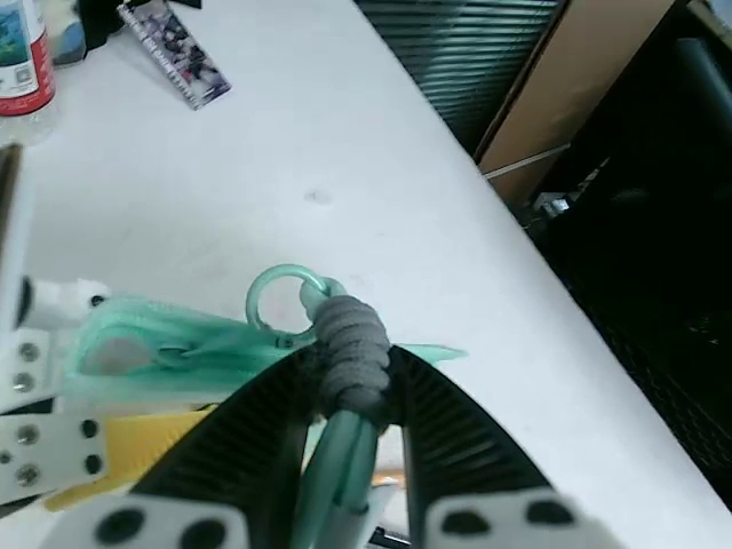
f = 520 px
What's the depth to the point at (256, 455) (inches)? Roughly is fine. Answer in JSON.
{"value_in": 3}

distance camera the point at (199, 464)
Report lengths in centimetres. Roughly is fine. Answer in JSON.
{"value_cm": 9}

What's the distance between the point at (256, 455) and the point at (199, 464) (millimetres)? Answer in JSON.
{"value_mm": 9}

